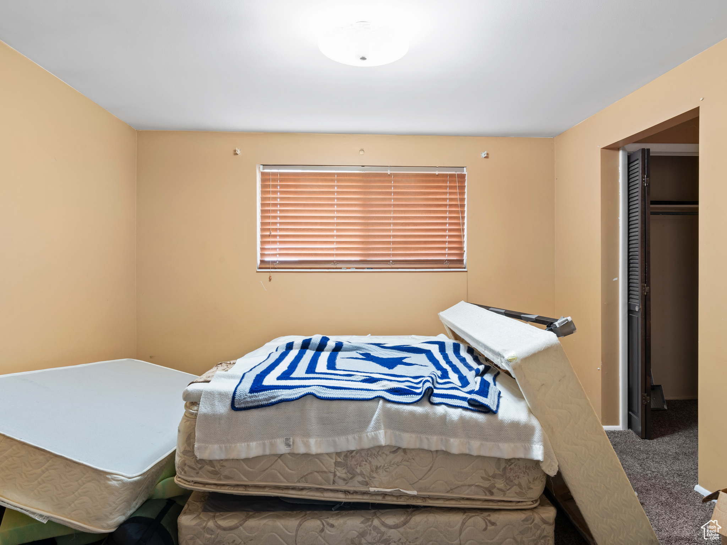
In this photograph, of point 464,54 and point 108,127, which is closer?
point 464,54

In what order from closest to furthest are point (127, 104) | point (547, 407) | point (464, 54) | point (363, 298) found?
point (547, 407)
point (464, 54)
point (127, 104)
point (363, 298)

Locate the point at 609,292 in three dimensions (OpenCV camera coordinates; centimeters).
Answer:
(182, 15, 292)

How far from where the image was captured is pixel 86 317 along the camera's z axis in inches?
104

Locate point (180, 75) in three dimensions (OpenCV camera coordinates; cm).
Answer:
(-105, -113, 227)

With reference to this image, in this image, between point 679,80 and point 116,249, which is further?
point 116,249

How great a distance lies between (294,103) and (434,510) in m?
2.48

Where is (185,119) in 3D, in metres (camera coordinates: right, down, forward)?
(-1.32, -1.14, 2.95)

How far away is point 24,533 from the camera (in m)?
1.50

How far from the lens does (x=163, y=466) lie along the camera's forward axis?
5.50ft

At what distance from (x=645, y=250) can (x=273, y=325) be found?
2847 mm

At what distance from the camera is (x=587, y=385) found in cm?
308

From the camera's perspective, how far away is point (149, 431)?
1908mm

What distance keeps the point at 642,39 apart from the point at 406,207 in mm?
1867

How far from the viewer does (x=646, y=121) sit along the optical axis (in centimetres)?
244

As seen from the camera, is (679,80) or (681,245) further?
(681,245)

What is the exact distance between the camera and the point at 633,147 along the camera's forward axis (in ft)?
9.37

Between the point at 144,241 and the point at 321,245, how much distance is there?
4.71ft

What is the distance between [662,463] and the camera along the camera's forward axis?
244 cm

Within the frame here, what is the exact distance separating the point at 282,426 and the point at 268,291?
1852 mm

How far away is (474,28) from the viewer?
1.83 meters

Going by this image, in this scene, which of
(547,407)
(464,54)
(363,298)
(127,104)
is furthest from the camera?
(363,298)

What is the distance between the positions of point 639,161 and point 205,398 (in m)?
3.12
